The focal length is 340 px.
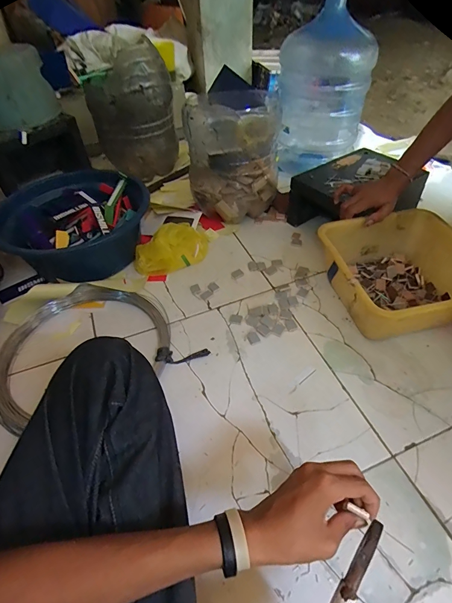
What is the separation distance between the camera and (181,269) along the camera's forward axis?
816 millimetres

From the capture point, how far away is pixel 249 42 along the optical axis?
4.278ft

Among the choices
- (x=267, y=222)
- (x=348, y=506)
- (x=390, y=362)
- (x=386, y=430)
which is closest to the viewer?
(x=348, y=506)

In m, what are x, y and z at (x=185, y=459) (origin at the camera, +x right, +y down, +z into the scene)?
(-0.063, 0.243, 0.532)

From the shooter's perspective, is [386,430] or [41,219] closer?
[386,430]

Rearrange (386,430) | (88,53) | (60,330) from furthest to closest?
1. (88,53)
2. (60,330)
3. (386,430)

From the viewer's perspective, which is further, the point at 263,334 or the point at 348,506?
the point at 263,334

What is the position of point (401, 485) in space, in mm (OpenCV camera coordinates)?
(254, 267, 500)

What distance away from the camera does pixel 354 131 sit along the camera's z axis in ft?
3.33

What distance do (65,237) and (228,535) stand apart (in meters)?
0.63

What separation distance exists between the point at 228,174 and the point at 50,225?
452 mm

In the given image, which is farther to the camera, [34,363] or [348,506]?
[34,363]

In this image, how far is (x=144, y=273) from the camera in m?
0.81

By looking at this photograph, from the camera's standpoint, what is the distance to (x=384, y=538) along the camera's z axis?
0.46 m

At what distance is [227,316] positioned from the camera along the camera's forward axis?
726 millimetres

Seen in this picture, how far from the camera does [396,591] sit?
422 mm

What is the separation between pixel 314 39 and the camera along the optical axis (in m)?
0.92

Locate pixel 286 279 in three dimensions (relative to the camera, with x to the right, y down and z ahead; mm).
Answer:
(137, -50, 782)

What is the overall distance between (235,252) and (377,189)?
34.1 centimetres

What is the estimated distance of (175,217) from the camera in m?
0.90

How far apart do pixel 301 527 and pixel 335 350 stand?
0.38 metres

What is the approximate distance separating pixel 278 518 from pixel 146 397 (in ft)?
0.63

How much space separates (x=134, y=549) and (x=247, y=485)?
0.24 metres
